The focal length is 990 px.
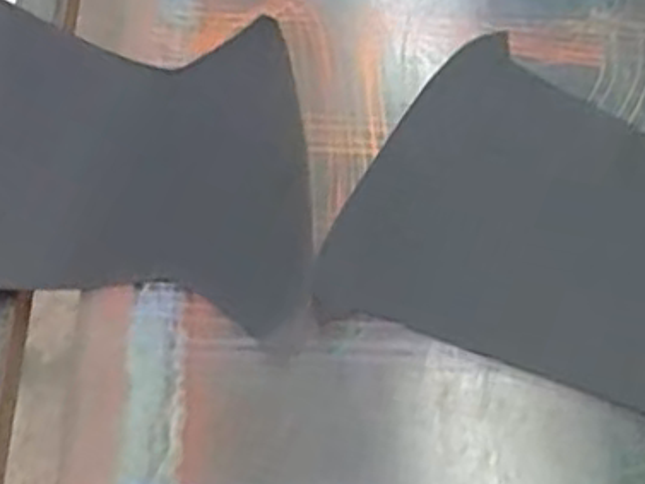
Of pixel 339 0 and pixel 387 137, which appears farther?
pixel 339 0

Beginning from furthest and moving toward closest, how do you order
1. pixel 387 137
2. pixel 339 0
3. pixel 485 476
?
1. pixel 339 0
2. pixel 387 137
3. pixel 485 476

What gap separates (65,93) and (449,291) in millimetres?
330

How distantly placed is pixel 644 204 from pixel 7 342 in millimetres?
470

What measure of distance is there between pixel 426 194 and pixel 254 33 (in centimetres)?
19.0

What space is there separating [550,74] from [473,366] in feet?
0.93

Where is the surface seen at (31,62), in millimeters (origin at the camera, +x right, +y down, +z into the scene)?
(-223, -138, 751)

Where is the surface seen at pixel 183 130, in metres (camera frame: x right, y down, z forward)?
(-0.107, -0.086, 0.760)

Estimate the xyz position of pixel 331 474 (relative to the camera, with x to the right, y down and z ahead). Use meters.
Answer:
(0.005, 0.137, 0.592)

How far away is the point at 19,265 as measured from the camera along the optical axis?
794 mm

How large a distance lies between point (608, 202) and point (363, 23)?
0.812 ft

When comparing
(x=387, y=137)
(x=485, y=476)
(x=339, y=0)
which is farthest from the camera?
(x=339, y=0)

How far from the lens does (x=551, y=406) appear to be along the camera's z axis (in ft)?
2.08

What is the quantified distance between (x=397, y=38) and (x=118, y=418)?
391mm

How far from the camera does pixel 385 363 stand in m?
0.64

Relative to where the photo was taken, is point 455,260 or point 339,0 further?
point 339,0

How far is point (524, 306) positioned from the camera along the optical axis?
741 millimetres

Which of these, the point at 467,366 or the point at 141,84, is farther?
the point at 141,84

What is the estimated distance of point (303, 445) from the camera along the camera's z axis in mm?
601

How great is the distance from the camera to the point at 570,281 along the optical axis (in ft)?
2.44

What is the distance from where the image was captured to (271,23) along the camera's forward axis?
0.80 m

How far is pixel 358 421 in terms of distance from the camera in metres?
0.61

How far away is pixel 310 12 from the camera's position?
2.700ft
